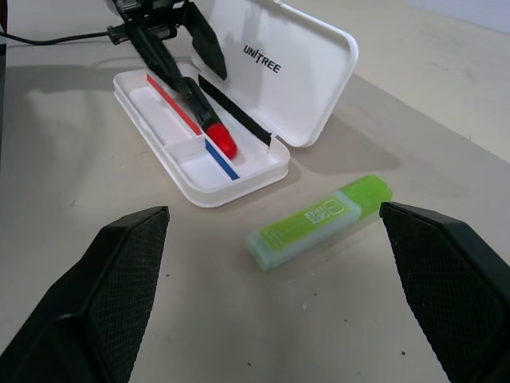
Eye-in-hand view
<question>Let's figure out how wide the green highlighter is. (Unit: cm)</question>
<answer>About 2.3 cm.</answer>
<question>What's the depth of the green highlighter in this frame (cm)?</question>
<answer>About 18.1 cm.</answer>
